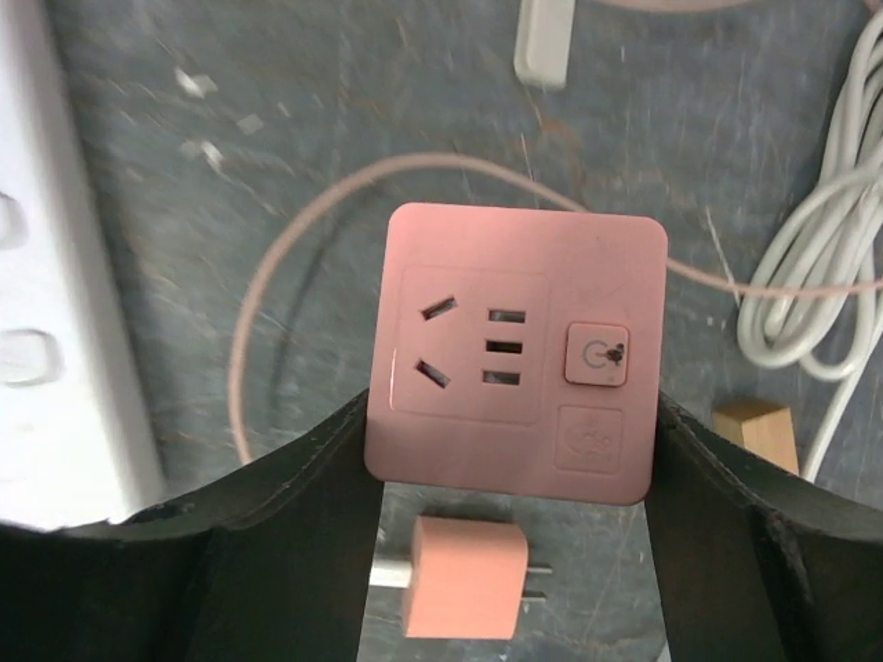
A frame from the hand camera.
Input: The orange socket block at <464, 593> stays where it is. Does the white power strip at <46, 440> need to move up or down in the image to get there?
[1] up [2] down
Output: 2
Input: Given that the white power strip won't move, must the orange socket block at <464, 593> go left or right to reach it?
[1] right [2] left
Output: 2
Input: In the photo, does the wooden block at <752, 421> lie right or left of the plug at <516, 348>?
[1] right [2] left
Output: 1
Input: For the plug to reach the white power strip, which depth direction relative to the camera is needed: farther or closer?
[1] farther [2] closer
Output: 1
